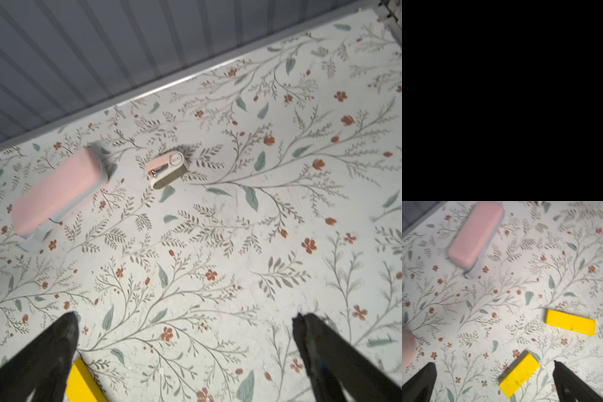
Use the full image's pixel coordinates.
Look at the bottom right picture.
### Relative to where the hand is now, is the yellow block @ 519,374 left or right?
Right

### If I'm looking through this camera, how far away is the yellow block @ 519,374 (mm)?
242 mm

